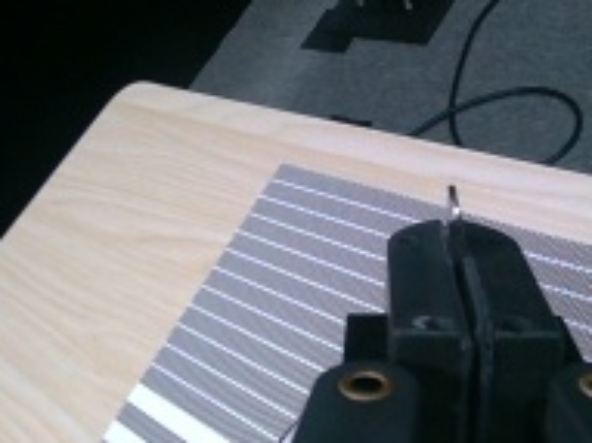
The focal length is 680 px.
Camera-to-spot at pixel <559, 360> range?
0.074 metres
What depth does the camera see the spot at pixel <317, 264> at?
0.357 metres
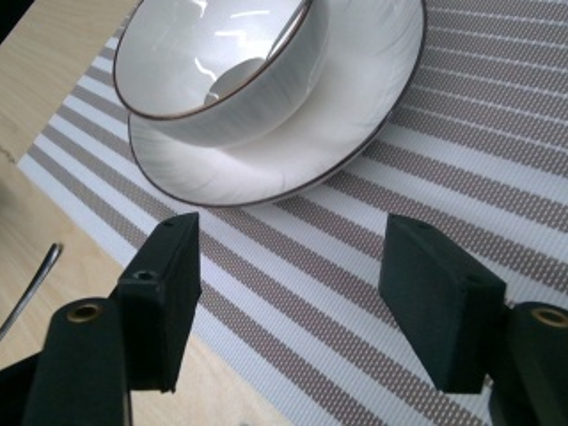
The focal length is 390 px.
Camera-to-spot at pixel <556, 155> range?
0.172 metres
What depth does the camera see the spot at pixel <313, 144> at?
0.212 metres
